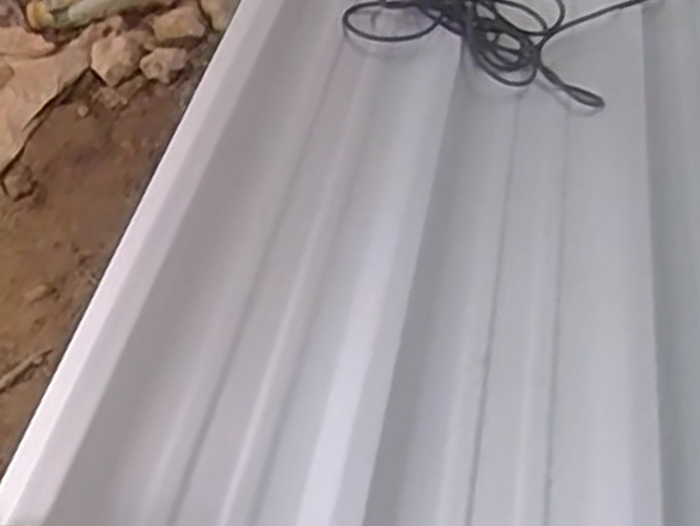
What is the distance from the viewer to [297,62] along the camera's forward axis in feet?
4.330

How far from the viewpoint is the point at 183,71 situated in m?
1.253

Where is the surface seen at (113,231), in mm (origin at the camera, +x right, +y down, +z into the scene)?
(-284, -38, 1062)

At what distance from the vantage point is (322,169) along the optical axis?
121.1 cm

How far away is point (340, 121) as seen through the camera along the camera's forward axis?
3.964 feet

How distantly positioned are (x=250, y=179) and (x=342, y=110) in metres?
0.177

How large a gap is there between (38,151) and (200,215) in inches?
10.48

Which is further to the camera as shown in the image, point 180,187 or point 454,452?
point 180,187

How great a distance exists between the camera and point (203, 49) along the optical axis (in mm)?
1271

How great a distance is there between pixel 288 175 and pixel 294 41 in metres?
0.233

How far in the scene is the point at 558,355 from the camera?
92.3 centimetres

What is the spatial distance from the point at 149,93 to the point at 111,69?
61mm

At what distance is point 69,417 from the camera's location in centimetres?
93.9

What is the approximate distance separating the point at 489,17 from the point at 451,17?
54 mm

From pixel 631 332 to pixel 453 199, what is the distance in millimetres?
292

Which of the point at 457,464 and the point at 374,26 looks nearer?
the point at 457,464

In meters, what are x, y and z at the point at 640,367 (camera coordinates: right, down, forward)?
(0.274, 0.098, 0.855)

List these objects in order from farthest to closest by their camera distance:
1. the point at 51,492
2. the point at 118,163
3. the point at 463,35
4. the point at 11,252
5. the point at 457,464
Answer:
the point at 463,35, the point at 118,163, the point at 11,252, the point at 457,464, the point at 51,492

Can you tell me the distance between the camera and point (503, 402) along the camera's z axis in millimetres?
938

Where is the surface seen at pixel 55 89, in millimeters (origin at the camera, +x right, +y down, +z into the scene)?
(-393, -231, 1170)

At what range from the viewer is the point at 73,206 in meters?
1.082

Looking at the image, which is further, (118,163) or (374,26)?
(374,26)

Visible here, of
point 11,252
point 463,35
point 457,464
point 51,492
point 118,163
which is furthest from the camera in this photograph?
point 463,35
